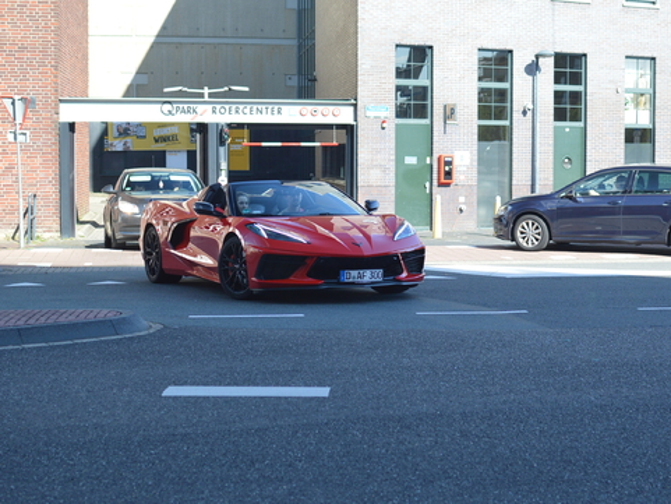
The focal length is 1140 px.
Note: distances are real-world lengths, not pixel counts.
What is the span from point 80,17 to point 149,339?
2370cm

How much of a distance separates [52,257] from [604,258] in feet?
30.8

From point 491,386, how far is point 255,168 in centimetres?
3308

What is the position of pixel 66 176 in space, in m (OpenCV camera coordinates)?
(-5.96, -1.67, 25.34)

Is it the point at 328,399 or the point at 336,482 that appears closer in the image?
the point at 336,482

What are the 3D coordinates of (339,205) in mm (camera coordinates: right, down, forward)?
(48, -524, 12962)

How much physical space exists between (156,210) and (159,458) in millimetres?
9231

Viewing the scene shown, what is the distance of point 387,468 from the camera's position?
4932 millimetres

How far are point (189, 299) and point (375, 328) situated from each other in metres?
3.30

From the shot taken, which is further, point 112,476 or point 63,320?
point 63,320

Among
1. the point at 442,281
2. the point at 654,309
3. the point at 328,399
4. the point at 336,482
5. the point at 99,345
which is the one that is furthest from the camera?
the point at 442,281

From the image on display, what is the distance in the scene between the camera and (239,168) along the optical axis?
38903 mm

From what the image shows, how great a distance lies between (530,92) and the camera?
29.2 m

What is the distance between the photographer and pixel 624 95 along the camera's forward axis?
30.1 m

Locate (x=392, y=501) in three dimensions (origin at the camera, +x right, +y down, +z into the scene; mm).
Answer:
(224, 979, 4447)

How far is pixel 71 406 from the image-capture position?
6309 millimetres

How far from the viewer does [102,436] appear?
5.61 m

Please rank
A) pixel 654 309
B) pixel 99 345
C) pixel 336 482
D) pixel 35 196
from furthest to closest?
pixel 35 196 > pixel 654 309 > pixel 99 345 > pixel 336 482

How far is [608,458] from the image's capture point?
16.7 ft

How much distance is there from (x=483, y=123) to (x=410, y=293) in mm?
16865

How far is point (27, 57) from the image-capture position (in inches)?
979

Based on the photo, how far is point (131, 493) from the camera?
15.1 ft

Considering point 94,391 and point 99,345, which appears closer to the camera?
point 94,391
